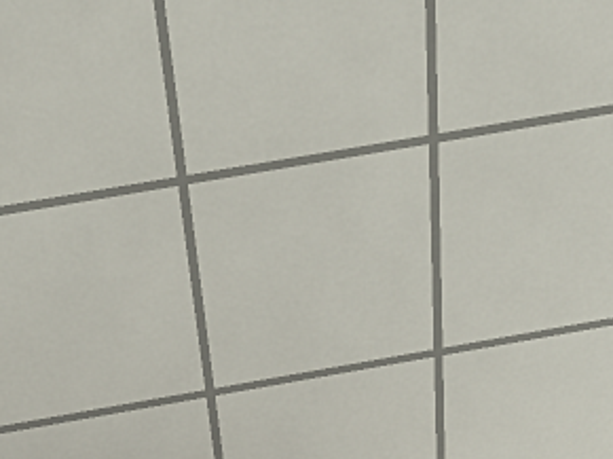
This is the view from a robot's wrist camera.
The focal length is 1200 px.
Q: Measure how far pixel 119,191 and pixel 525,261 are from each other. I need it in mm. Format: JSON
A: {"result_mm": 51}
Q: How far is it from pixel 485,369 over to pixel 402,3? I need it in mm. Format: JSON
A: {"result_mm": 50}
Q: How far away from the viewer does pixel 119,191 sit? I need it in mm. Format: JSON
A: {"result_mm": 133}
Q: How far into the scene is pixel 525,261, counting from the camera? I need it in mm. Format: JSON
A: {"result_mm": 150}
